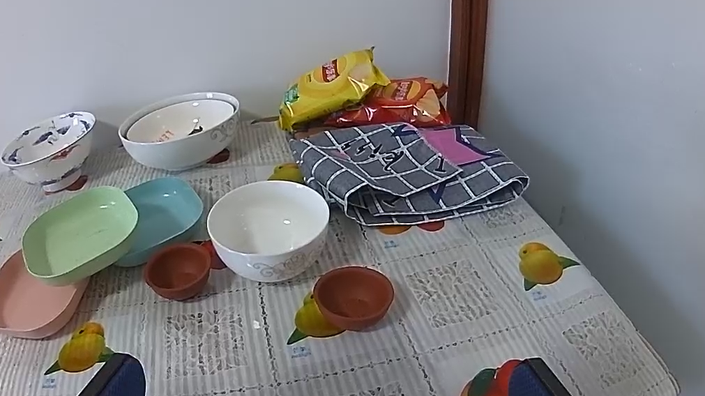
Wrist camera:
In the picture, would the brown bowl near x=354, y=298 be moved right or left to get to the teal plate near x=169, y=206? Left
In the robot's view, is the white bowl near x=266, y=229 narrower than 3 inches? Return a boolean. False
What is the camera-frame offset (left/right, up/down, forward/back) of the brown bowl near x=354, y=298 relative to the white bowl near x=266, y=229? Right 3.7 inches / down 2.6 inches / back 2.9 inches
